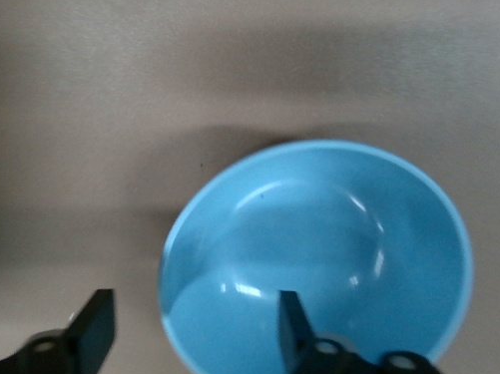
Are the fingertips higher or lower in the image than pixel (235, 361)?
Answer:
higher
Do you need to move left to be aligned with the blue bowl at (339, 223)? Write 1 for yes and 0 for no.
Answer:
0
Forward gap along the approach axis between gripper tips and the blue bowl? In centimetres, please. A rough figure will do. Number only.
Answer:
5
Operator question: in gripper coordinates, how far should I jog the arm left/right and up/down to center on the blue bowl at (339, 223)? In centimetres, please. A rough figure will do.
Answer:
7 to the right; 3 up
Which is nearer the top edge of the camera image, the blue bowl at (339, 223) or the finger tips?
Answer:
the blue bowl at (339, 223)
